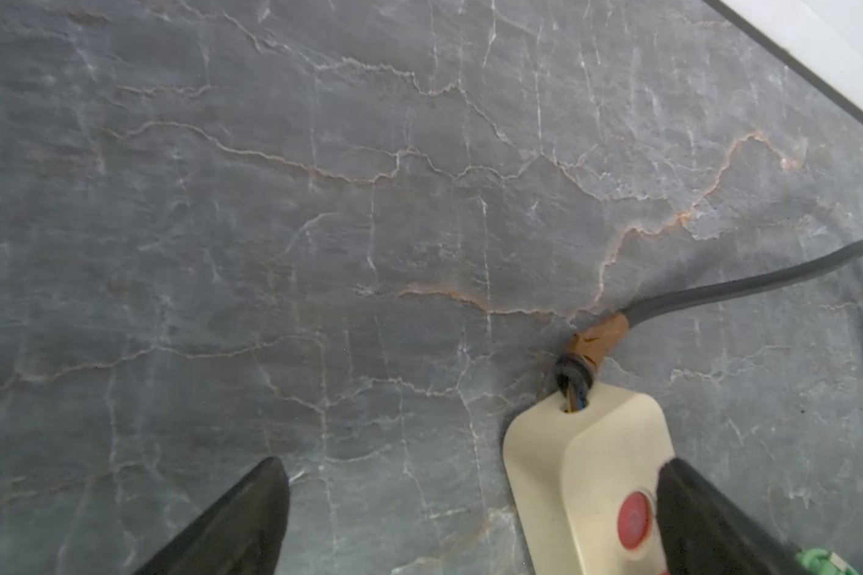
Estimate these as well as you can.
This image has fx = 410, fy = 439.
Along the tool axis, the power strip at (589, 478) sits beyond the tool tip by 1.3 cm.
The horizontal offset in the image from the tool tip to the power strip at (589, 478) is 3.3 cm to the right.
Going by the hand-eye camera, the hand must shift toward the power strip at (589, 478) down.
